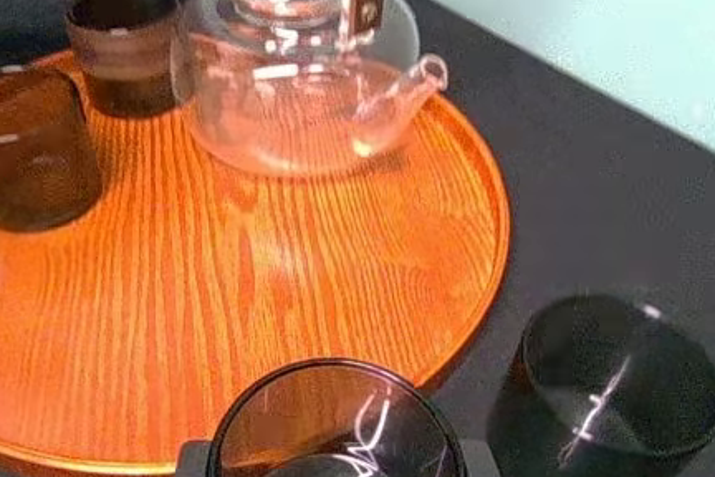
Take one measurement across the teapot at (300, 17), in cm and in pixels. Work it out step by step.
True span ≈ 12.6 cm
Edge pixels: (182, 17), (412, 17)
Span in pixels = 412 − 182 = 230 px
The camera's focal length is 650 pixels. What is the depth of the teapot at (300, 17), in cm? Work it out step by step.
Depth = focal length × true span / span in pixels = 650 × 12.6 / 230 = 35.6 cm
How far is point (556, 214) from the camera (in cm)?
35.6
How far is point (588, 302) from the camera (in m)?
0.247
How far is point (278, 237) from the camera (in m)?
0.340
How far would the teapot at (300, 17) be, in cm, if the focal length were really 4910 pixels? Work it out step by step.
Depth = focal length × true span / span in pixels = 4910 × 12.6 / 230 = 269.0 cm
